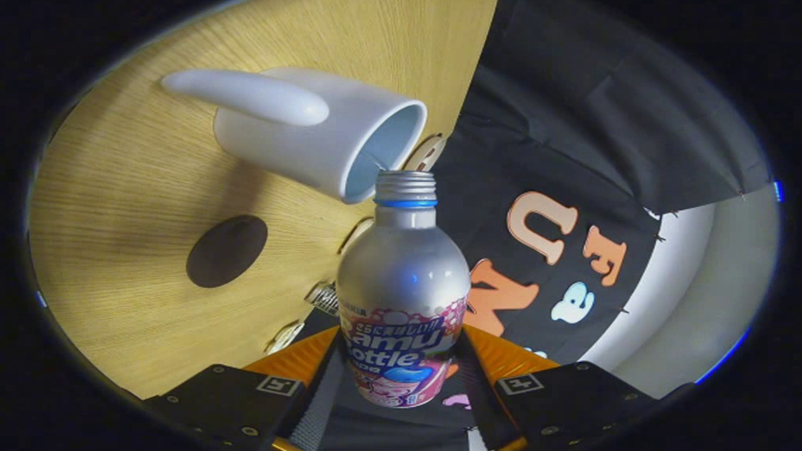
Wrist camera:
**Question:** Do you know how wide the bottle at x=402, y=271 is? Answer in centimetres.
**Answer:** 6

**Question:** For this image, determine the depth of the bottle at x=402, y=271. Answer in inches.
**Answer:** 4

